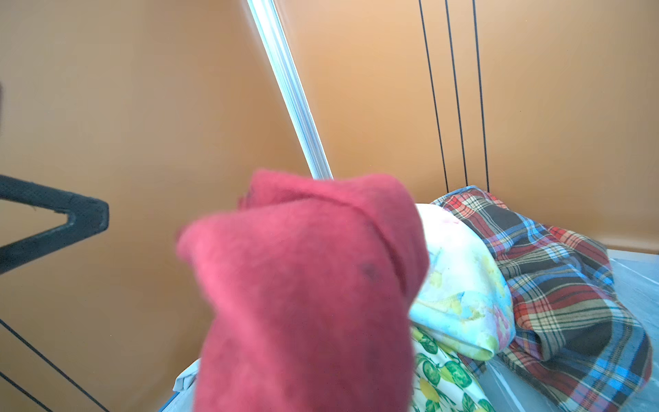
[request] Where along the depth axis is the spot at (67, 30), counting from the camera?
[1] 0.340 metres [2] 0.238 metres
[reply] 1
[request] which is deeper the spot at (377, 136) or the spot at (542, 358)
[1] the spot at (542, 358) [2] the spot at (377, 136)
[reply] 2
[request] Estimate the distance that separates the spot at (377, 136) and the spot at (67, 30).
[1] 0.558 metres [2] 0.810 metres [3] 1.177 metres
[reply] 1
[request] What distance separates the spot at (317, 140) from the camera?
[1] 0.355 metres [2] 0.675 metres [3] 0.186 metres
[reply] 2
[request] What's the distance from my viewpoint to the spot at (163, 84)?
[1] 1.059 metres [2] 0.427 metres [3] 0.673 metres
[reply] 2
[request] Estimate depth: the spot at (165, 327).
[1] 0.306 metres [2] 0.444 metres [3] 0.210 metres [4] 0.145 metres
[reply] 2
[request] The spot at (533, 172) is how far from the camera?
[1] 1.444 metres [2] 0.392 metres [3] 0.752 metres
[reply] 2
